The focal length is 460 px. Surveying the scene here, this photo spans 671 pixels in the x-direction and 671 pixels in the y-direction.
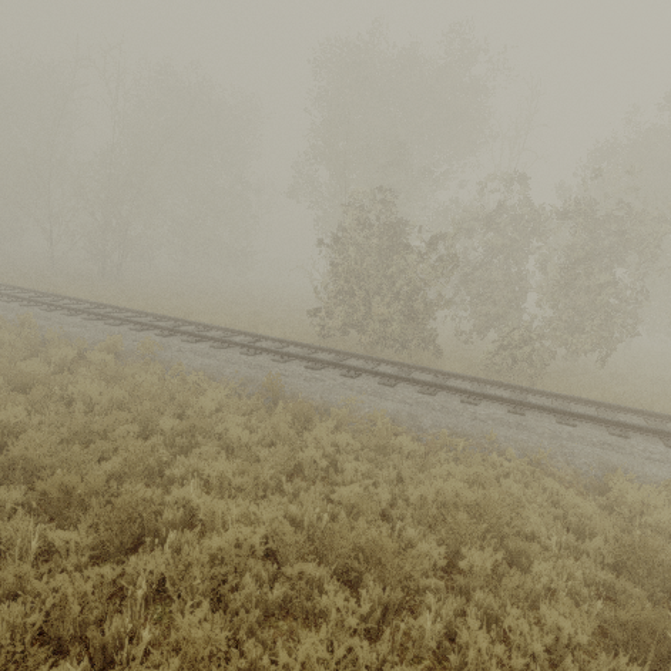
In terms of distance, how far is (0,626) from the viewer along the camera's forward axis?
3.65m

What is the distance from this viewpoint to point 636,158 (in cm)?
2168

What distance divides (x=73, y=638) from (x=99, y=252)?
2878cm

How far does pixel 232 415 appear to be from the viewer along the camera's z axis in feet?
28.7

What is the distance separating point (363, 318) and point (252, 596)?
1310cm

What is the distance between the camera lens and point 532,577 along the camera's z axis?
16.0ft

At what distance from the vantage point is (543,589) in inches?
197

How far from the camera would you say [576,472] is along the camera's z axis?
785cm

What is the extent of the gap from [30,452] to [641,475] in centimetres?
945

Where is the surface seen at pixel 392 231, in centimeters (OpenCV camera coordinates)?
(198, -354, 1556)

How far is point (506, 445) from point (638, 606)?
429 centimetres

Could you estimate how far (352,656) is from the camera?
3721 mm

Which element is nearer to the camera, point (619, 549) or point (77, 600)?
point (77, 600)

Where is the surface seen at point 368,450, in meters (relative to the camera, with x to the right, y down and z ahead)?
(0.58, 2.00, 7.85)

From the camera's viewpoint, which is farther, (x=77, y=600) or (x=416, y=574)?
(x=416, y=574)

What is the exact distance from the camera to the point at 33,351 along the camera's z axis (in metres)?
11.8

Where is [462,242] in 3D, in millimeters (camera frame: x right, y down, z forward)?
(7746, -5611, 27504)

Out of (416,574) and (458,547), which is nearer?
(416,574)

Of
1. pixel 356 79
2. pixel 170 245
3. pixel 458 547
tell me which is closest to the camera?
pixel 458 547

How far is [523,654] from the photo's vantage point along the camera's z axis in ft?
13.2

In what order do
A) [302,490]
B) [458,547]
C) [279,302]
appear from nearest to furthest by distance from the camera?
[458,547] → [302,490] → [279,302]

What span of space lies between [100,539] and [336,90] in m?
27.9
